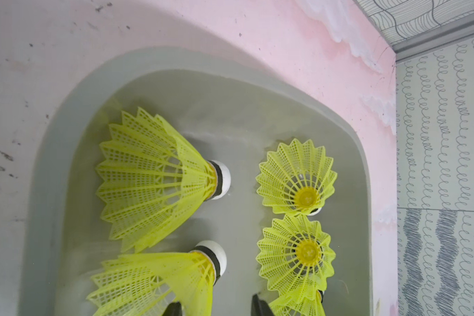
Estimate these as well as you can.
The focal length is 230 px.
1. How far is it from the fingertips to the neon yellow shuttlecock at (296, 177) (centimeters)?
roughly 14.3 centimetres
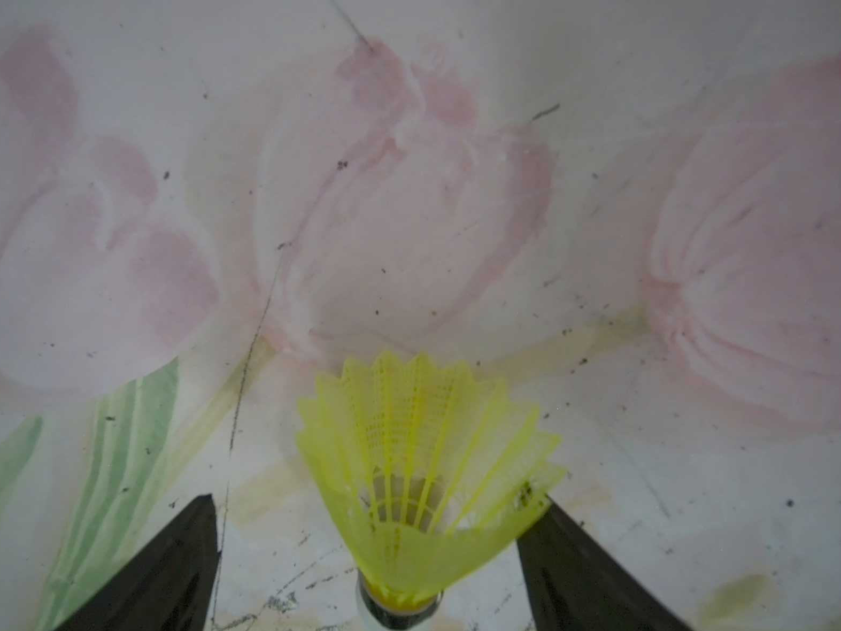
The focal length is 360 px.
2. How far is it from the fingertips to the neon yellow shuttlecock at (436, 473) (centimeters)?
roughly 3.7 centimetres
